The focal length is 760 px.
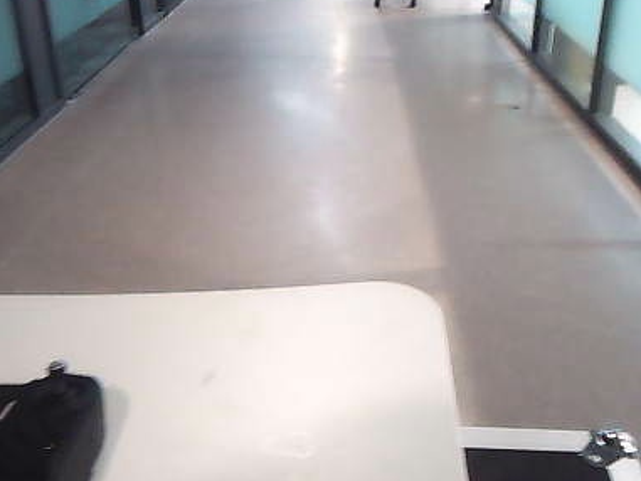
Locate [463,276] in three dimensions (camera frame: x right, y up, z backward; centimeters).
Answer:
(37.9, -9.6, -202.0)

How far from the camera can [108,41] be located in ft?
13.705

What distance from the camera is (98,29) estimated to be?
3989mm

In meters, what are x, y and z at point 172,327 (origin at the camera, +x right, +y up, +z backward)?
(-0.107, -0.063, -0.556)

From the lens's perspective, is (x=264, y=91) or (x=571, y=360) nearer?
(x=571, y=360)

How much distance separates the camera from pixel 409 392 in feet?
1.585

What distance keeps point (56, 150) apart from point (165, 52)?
1563mm

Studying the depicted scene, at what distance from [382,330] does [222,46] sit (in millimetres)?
4168

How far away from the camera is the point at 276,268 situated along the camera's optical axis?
2092mm

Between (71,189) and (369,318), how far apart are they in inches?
88.65

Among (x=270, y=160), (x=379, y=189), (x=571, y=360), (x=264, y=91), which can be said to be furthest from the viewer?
(x=264, y=91)

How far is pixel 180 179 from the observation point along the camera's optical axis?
269.3 cm

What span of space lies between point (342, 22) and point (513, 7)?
109.1 cm

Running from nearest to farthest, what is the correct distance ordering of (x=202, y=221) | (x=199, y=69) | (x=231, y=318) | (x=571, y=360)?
1. (x=231, y=318)
2. (x=571, y=360)
3. (x=202, y=221)
4. (x=199, y=69)

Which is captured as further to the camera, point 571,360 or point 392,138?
point 392,138

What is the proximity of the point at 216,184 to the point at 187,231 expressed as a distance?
36.7 centimetres

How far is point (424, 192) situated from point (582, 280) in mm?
692

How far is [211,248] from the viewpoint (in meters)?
2.206

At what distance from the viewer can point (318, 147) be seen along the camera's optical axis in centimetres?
294.6

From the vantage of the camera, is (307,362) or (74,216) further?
(74,216)

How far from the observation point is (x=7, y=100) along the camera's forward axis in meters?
2.999

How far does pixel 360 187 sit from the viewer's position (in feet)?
8.465

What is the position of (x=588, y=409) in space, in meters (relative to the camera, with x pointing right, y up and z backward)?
(0.535, -0.338, -1.529)
